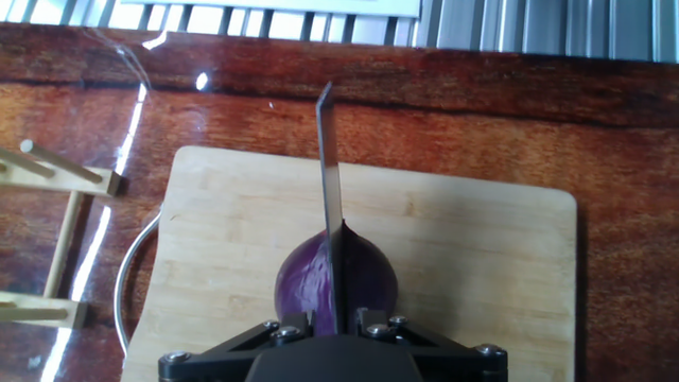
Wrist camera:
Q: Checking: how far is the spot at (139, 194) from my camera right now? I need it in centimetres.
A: 42.2 centimetres
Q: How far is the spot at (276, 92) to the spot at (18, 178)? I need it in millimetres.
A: 235 millimetres
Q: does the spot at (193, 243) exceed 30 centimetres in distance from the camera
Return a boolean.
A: true
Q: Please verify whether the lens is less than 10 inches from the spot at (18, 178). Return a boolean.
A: false
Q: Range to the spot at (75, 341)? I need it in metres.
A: 0.391 metres
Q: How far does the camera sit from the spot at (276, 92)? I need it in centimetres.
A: 44.3 centimetres
